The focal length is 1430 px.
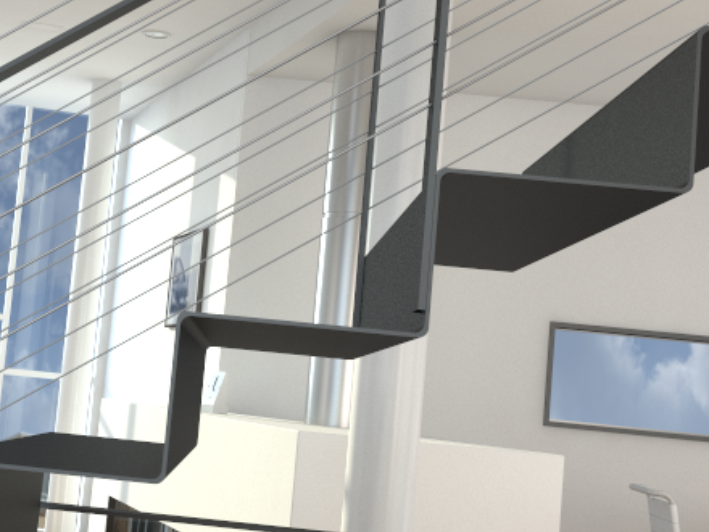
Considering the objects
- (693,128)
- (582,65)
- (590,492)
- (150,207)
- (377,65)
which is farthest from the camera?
(150,207)

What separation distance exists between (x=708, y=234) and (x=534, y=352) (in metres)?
0.83

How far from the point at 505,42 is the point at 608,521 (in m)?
1.95

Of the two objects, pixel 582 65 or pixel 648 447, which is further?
pixel 648 447

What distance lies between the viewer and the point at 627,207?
5.17 feet

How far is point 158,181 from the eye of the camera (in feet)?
23.4

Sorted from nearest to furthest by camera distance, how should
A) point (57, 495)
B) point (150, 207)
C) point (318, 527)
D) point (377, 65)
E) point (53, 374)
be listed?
point (377, 65)
point (318, 527)
point (57, 495)
point (150, 207)
point (53, 374)

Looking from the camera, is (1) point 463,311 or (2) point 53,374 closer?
(1) point 463,311

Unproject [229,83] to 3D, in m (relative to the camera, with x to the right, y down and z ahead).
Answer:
(-0.52, -0.77, 5.99)

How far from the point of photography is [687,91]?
149cm

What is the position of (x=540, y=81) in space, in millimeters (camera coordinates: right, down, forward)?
(697, -699, 5506)

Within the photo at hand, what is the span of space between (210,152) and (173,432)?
4.78 meters

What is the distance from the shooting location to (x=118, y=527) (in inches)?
223

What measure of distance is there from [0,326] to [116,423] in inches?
84.9

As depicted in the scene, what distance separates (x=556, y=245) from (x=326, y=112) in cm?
386

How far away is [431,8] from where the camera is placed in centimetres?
309

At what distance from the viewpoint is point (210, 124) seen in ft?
20.4

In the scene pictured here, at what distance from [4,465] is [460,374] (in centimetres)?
440

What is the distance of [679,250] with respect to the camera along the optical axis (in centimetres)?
582

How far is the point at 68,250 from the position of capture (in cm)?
792

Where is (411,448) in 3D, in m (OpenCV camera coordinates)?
(0.12, 0.38, 3.02)

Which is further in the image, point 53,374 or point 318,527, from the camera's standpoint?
point 53,374

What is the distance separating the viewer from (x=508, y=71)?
5.39 m
